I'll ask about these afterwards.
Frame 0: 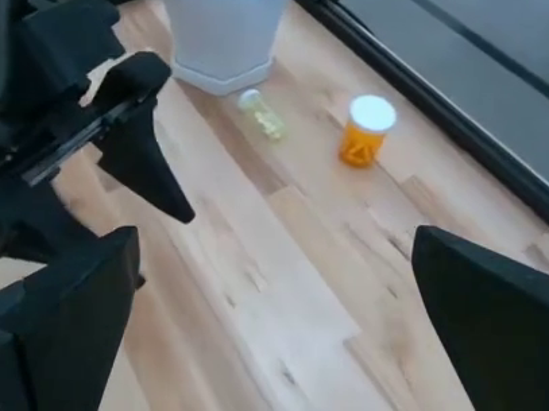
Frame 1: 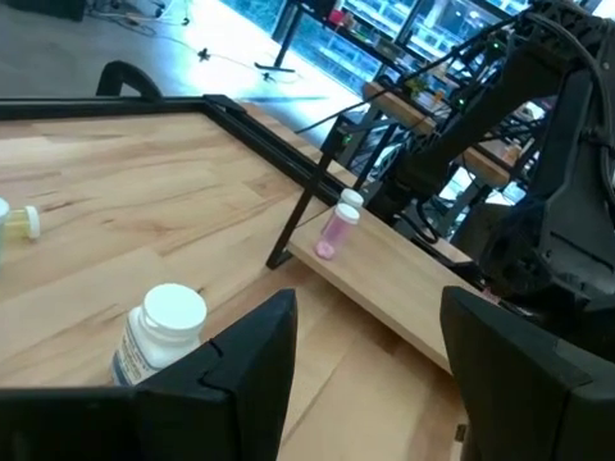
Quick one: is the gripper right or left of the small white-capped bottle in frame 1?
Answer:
right
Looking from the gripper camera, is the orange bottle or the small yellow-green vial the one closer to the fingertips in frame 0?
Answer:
orange bottle
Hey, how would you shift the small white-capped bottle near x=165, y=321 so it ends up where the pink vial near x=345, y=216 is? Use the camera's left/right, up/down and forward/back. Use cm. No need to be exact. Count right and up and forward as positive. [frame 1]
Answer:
11, 7, 19
